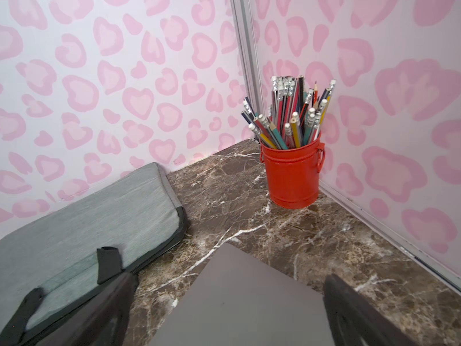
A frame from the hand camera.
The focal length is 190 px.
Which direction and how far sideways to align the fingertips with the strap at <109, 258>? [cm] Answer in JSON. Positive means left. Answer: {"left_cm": 19.2}
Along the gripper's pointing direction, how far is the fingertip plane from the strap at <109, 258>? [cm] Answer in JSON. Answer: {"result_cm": 15.8}
